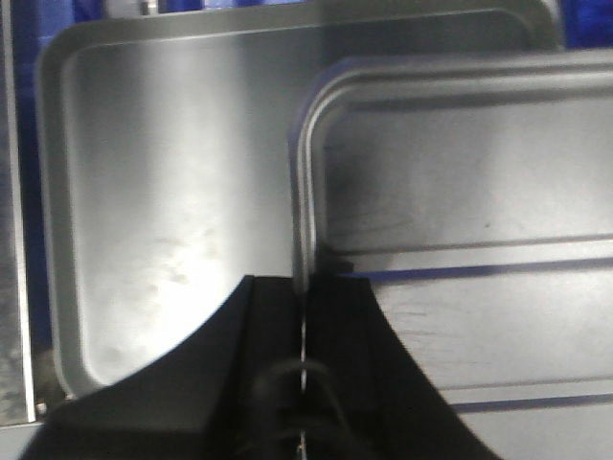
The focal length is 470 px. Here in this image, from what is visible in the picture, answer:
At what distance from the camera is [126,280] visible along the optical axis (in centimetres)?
29.6

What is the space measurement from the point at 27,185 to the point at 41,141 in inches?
1.16

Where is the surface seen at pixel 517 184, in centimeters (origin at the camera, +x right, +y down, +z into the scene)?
(6.6, -0.7, 14.1)

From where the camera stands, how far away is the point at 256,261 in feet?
0.965

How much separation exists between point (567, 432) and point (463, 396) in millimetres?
77

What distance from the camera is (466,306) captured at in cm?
15.0

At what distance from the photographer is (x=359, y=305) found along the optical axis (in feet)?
0.328

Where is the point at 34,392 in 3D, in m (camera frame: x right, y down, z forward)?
(-0.152, 0.107, 0.278)

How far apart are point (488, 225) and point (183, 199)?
20.8cm

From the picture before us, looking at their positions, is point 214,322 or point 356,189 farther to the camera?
point 356,189

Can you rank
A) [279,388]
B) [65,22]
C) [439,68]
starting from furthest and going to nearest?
[65,22] > [439,68] > [279,388]

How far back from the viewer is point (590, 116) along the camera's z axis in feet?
0.451

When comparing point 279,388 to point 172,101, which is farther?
point 172,101

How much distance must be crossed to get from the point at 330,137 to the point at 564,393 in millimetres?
113

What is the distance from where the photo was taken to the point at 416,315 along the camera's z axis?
0.150 meters

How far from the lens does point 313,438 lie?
7.2cm

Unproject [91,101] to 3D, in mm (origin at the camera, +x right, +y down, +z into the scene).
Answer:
(-137, -72, 319)

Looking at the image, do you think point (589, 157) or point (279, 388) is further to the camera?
point (589, 157)

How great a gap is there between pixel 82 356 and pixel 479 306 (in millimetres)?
244

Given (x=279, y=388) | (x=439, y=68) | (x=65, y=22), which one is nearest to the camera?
(x=279, y=388)

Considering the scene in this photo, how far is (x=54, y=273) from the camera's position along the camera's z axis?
0.292 m

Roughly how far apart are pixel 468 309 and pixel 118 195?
0.758ft

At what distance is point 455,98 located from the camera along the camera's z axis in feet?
0.436
